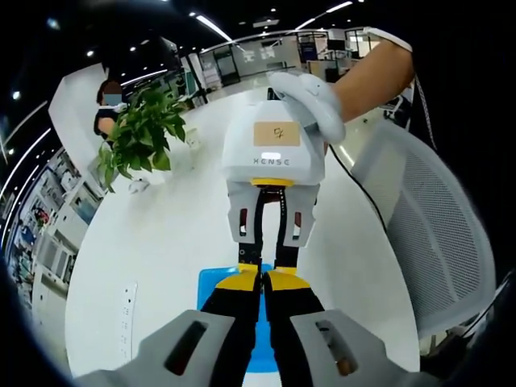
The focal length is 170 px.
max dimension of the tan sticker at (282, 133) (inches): 1.0
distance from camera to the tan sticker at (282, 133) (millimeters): 90
